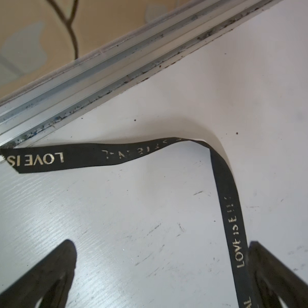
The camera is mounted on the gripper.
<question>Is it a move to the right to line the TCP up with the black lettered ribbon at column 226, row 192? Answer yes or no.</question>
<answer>Yes</answer>
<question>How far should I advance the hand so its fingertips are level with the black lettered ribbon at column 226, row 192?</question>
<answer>11.7 centimetres</answer>
